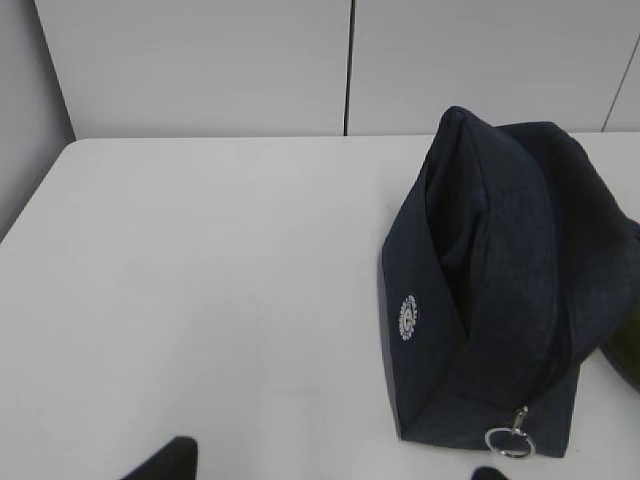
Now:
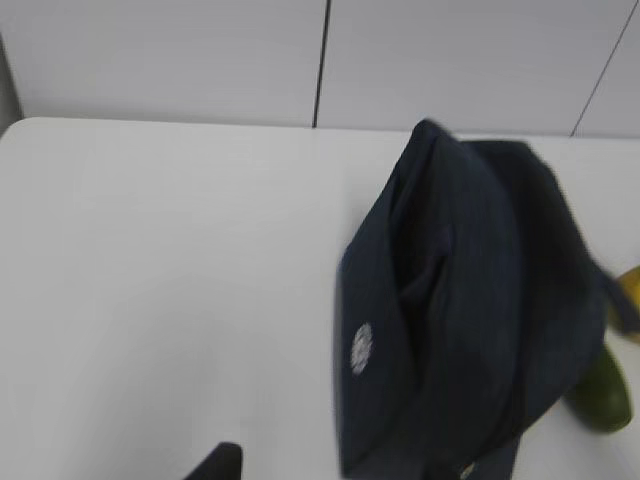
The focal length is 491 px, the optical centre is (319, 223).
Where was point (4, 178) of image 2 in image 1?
[61, 192]
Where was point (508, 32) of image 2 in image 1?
[527, 31]
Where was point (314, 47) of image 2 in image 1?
[341, 57]
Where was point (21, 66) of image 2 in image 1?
[74, 91]
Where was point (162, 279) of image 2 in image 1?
[210, 272]
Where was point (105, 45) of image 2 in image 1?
[150, 67]
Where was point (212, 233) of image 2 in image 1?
[254, 231]
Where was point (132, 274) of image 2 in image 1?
[182, 269]
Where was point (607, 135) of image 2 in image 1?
[634, 127]
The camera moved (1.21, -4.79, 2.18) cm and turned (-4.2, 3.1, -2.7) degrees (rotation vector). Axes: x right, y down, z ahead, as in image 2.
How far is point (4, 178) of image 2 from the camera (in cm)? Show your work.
Same point in image 1: (61, 192)
Lens distortion: small
Without the rotation = (61, 192) rotated by (4.2, -3.1, 2.7) degrees = (26, 141)
Disparity in y = 141 − 178 = -37 px
Pixels from centre = 141 − 223 = -82 px
Depth = (focal length × move down − pixels from centre × move ahead) / disparity = (491 × (-4.79) − (-82) × 2.18) / (-37) = (-2351.89 − (-178.76)) / (-37) = -2173.13 / (-37) = 58.7 cm
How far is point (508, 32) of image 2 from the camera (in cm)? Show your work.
Same point in image 1: (527, 31)
Lens distortion: small
Without the rotation = (527, 31) rotated by (4.2, -3.1, 2.7) degrees = (512, 3)
Disparity in y = 3 − 32 = -29 px
Pixels from centre = 3 − 223 = -220 px
Depth = (focal length × move down − pixels from centre × move ahead) / disparity = (491 × (-4.79) − (-220) × 2.18) / (-29) = (-2351.89 − (-479.6)) / (-29) = -1872.29 / (-29) = 64.6 cm
